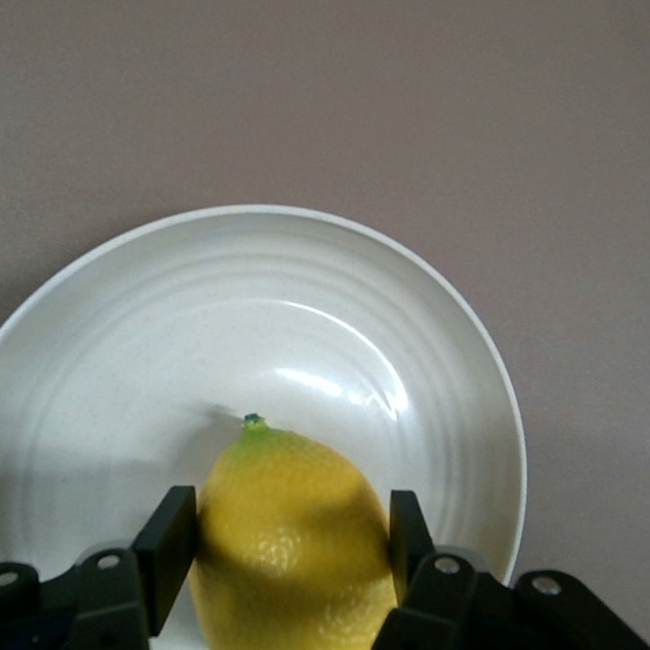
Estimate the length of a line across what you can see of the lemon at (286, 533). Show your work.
Physical span ≈ 5.2 cm
Opposite edges: (201, 533), (387, 533)
Apparent span = 387 − 201 = 186 px
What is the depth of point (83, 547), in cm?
16.6
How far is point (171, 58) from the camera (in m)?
0.18
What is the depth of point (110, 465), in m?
0.17
